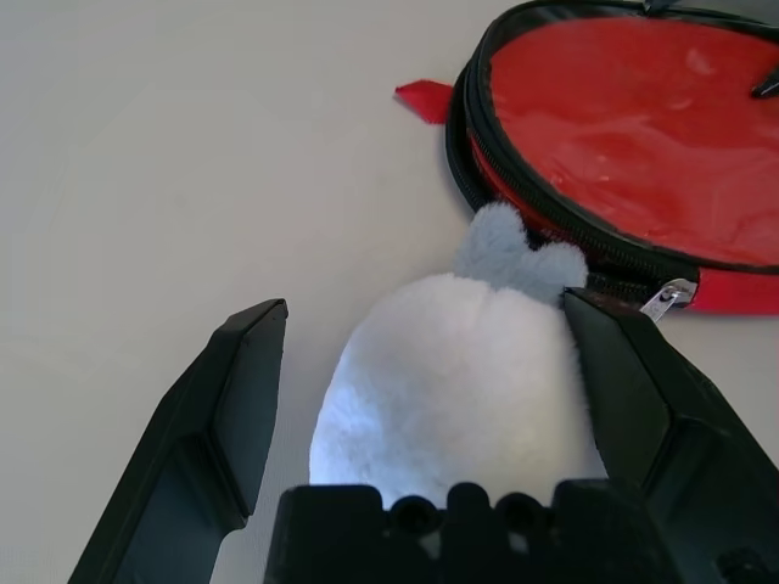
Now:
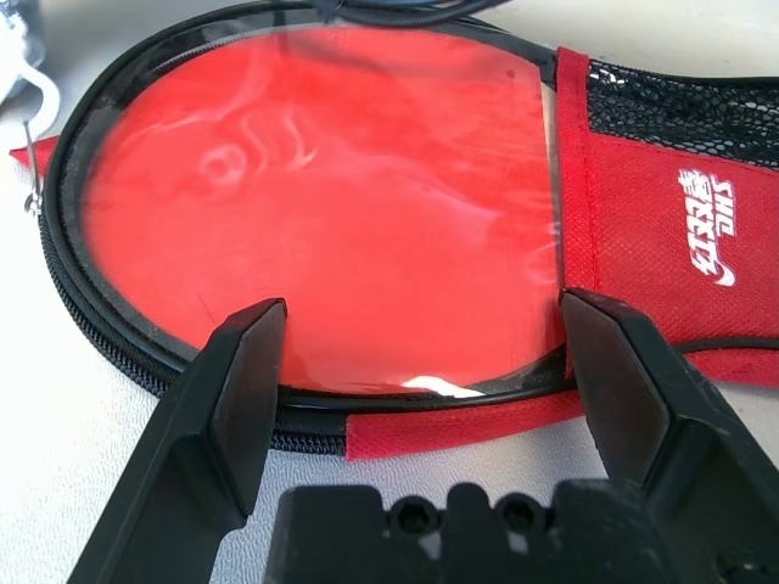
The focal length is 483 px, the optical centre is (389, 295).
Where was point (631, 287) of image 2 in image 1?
out of view
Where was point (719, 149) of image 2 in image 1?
out of view
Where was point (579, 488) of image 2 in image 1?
on the gripper
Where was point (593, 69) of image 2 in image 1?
out of view
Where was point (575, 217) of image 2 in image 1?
out of view
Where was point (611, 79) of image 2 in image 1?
out of view
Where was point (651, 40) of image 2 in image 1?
out of view
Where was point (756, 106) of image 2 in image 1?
out of view
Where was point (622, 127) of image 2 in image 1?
out of view
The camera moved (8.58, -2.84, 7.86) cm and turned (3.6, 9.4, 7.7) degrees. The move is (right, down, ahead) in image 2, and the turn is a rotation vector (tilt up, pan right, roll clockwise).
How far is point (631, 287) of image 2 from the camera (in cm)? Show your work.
Same point in image 1: out of view, so can't triangulate
Estimated depth ≈ 13.1 cm
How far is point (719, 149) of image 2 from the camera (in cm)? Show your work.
Same point in image 1: out of view, so can't triangulate
Estimated depth ≈ 15.8 cm
